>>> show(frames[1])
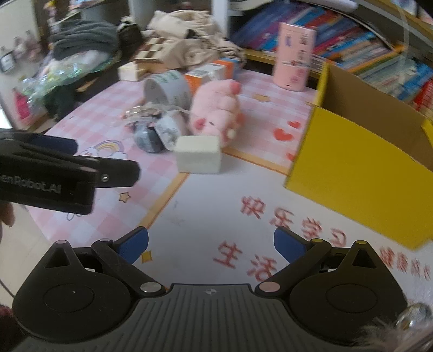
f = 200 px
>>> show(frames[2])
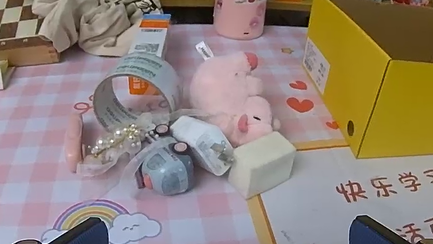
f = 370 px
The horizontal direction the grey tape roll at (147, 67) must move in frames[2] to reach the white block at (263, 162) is right.
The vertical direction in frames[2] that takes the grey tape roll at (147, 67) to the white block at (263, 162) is down.
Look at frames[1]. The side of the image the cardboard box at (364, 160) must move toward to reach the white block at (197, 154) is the left.
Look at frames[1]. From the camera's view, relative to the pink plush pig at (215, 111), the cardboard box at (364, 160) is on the right.
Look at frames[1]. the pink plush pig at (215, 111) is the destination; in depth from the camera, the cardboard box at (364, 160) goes farther
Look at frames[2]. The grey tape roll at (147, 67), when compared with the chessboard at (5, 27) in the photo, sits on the right.
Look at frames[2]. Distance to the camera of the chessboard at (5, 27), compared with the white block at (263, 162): farther.
